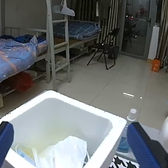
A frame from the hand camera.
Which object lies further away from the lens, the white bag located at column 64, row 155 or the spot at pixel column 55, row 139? I'd go with the spot at pixel column 55, row 139.
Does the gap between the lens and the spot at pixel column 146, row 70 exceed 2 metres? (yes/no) yes
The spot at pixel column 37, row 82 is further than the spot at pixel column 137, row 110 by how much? Around 0.41 metres deeper.
